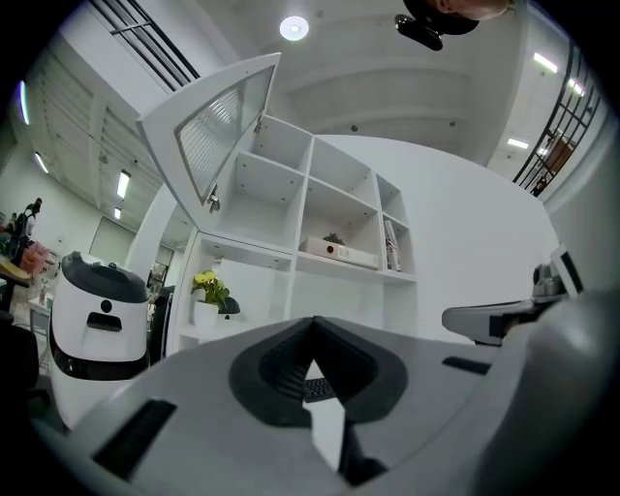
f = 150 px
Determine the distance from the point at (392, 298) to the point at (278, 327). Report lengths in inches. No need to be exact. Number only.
36

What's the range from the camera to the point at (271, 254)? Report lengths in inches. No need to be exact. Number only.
16

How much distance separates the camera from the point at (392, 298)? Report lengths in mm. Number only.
803

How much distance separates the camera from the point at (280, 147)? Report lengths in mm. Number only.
722

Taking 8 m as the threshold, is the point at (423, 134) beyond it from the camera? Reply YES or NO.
NO

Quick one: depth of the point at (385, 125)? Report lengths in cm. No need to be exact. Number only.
326

